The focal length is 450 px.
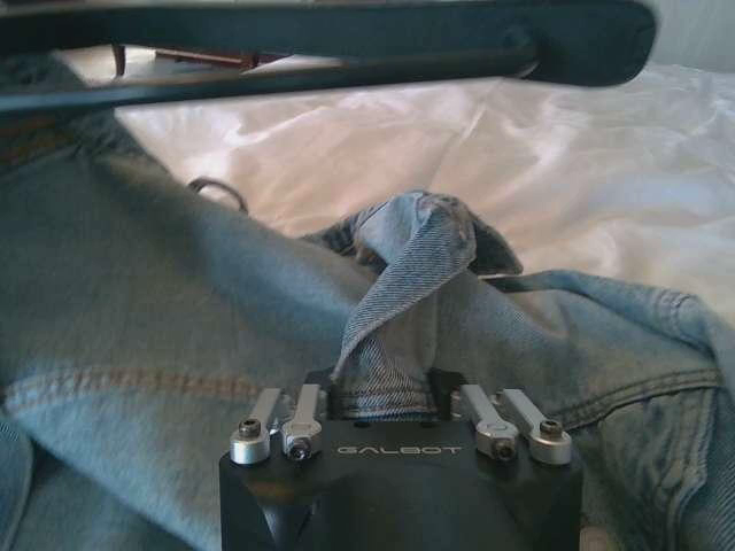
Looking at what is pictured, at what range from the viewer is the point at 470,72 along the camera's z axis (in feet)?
0.439

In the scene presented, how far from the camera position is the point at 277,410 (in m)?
0.142

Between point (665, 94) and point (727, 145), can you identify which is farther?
point (665, 94)

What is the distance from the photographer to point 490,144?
1.762 feet

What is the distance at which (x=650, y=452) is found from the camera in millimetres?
173

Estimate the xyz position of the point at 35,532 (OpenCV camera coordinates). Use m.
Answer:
(-0.125, 0.097, 0.171)

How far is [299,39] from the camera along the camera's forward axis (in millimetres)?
170

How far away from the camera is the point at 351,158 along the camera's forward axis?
48.5cm

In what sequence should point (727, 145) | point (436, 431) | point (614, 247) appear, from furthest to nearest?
point (727, 145), point (614, 247), point (436, 431)

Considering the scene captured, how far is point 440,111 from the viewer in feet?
2.083

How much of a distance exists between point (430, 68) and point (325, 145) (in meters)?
0.393

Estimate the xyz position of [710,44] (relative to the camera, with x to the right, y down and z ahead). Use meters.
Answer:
(2.022, -1.369, 2.590)

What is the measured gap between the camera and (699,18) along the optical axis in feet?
8.362

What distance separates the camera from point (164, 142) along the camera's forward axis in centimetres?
51.8

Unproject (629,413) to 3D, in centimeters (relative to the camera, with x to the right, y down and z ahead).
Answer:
(11.0, 5.5, 18.2)

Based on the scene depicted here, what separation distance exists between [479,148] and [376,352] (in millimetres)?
410

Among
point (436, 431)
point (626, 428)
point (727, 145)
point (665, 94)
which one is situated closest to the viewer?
point (436, 431)

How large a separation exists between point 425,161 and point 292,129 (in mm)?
175

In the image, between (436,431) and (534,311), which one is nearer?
(436,431)

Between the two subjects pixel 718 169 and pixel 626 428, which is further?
pixel 718 169

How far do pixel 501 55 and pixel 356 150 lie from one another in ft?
1.234

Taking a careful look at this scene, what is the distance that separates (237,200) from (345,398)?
295 millimetres

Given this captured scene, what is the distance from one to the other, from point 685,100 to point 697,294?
27.17 inches
